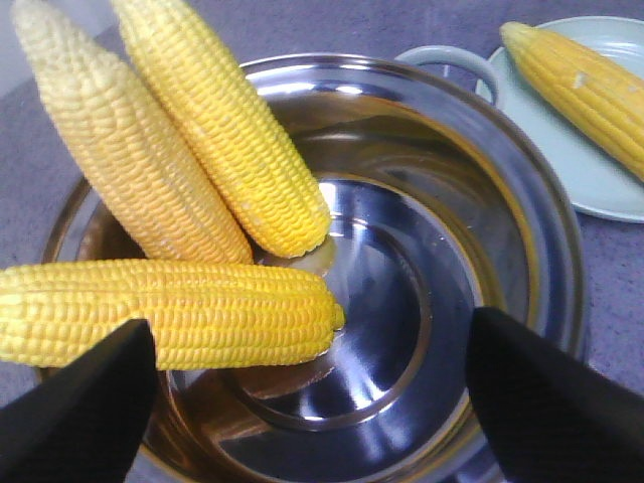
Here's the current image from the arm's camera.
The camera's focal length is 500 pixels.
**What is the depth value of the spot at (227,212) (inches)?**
Somewhere near 11 in.

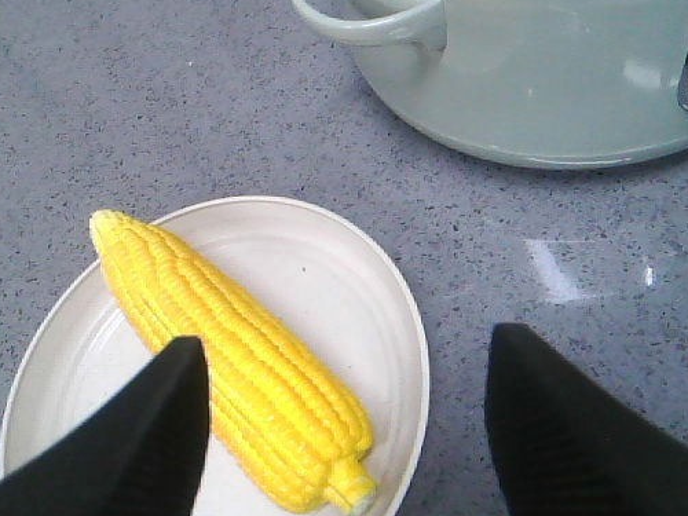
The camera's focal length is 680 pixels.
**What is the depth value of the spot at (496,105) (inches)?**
Somewhere near 12 in.

